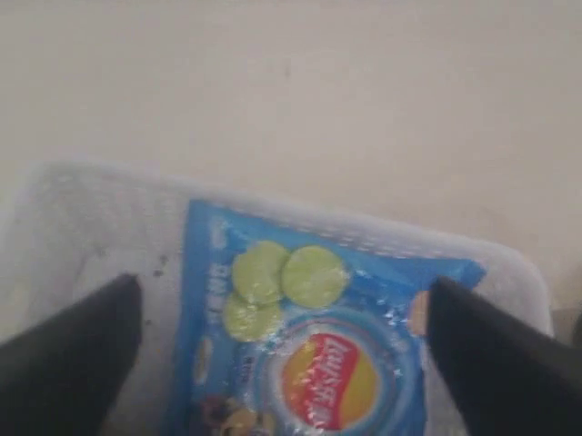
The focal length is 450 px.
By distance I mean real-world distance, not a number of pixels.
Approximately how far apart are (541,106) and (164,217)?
14.27 inches

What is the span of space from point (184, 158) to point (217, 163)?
23mm

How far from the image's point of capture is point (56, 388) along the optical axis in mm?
78

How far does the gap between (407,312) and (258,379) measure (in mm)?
72

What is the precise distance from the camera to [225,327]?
0.199 m

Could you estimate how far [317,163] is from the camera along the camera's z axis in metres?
0.336

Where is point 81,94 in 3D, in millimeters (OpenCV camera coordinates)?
(-147, -73, 318)

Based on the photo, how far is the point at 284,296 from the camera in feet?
0.648

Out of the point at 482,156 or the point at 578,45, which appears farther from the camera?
the point at 578,45

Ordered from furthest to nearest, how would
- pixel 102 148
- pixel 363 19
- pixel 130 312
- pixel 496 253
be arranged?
pixel 363 19, pixel 102 148, pixel 496 253, pixel 130 312

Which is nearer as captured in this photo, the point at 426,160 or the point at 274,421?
the point at 274,421

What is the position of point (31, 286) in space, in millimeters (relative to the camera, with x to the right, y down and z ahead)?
(-117, 40, 205)

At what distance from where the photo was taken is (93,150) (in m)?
0.301

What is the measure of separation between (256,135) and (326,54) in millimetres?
110

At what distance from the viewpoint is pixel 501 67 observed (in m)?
0.431

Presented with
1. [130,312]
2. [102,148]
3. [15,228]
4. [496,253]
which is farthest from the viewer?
[102,148]

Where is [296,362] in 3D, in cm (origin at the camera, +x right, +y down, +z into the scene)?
(0.3, 7.2, 19.5)

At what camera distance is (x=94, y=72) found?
1.079ft

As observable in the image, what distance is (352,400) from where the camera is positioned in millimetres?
192

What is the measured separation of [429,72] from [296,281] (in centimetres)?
28.8

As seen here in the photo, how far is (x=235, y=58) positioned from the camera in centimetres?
36.5

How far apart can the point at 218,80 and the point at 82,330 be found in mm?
289

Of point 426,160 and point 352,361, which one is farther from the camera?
point 426,160
